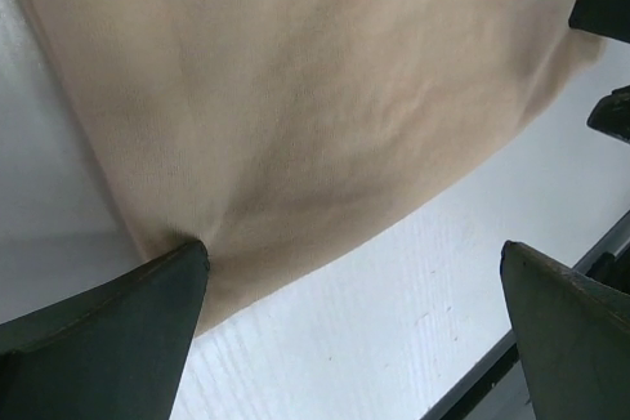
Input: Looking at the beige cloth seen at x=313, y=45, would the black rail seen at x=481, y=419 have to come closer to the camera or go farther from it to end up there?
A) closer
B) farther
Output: A
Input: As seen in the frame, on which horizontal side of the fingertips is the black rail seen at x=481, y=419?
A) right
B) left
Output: A
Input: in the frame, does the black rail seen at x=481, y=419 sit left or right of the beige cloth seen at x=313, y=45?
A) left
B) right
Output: B
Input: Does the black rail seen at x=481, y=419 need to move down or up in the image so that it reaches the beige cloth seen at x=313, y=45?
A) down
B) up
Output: B
